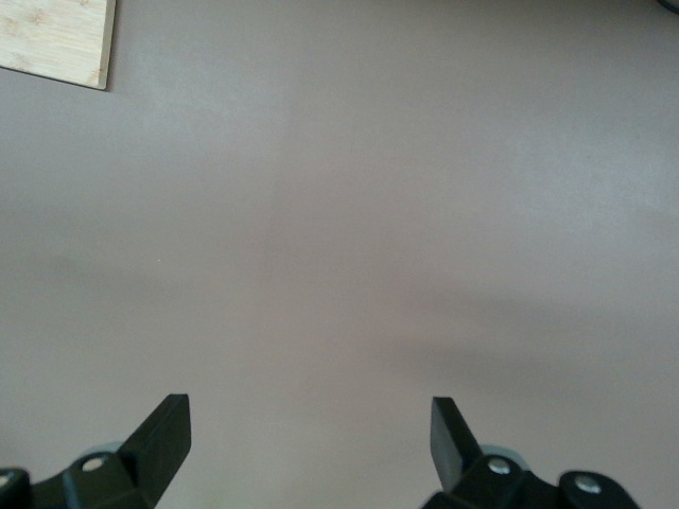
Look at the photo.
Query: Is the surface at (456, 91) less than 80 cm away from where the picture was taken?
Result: Yes
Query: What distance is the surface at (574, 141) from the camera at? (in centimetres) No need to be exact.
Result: 52 cm
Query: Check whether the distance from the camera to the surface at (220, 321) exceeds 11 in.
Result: Yes
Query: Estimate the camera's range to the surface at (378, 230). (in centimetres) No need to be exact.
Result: 54 cm
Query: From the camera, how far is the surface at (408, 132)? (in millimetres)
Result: 520 mm
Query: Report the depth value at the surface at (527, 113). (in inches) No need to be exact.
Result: 20 in
